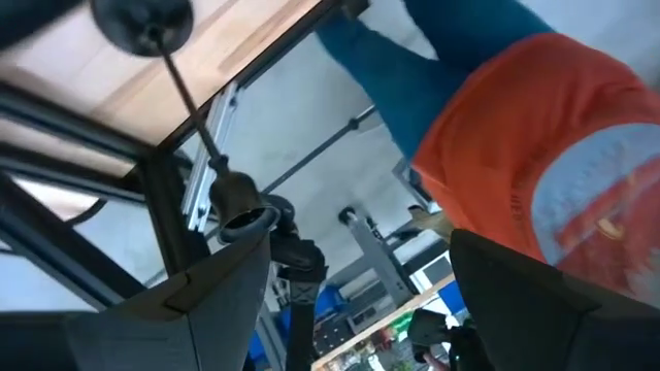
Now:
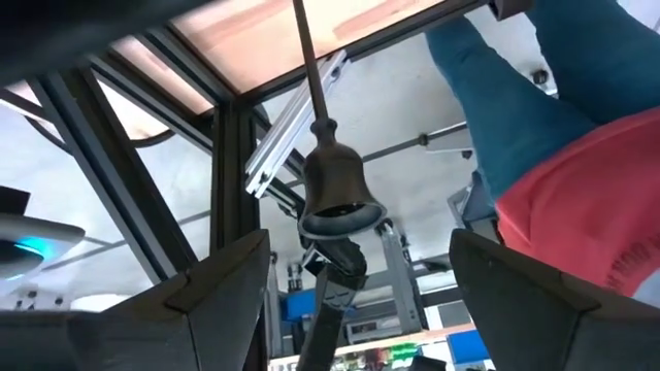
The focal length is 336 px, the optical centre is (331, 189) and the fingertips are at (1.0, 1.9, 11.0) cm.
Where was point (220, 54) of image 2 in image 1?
[124, 119]
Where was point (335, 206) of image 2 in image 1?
[236, 217]
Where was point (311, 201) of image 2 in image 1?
[220, 219]
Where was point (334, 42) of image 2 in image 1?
[223, 78]
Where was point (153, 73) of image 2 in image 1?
[64, 155]
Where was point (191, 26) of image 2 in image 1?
[87, 104]
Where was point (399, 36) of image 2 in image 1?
[275, 56]
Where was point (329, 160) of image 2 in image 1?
[226, 185]
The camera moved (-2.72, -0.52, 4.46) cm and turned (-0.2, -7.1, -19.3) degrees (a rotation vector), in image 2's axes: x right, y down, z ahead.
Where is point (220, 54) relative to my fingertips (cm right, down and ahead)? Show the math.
Match in image 1: (124, 119)
Lens distortion: small, but there's too little parallax to triangulate reliably
Estimated depth ~ 28.8 cm
Right of the camera ~ -9.7 cm
Down from the camera ~ -11.7 cm
From the fingertips = (right, down, depth) - fingertips = (-9.7, -11.7, 28.8) - (1.0, 1.9, 11.0) = (-10.7, -13.6, 17.8) cm
Is that point where the fingertips would close? no
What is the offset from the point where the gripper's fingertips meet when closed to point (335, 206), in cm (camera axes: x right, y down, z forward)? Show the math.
Match in image 1: (236, 217)
Lens distortion: small
With the camera's turn undone = (236, 217) rotated by (0.2, 7.1, 19.3) degrees = (275, 190)
Parallax in x = 275 - 335 = -60 px
Pixels from centre = 275 - 331 = -56 px
Depth = (focal length * move right - pixels from centre * move ahead) / parallax = (336 * (-2.72) - (-56) * 4.46) / (-60) = (-913.92 - (-249.76)) / (-60) = -664.16 / (-60) = 11.1 cm
Right of the camera = (x - centre x) * depth / focal length = (335 - 331) * 11.1 / 336 = 0.1 cm
Down from the camera = (y - centre y) * depth / focal length = (206 - 189) * 11.1 / 336 = 0.6 cm
From the fingertips = (right, down, depth) - fingertips = (0.1, 0.6, 11.1) - (1.0, 1.9, 11.0) = (-0.9, -1.3, 0.1) cm
Is that point where the fingertips would close? maybe
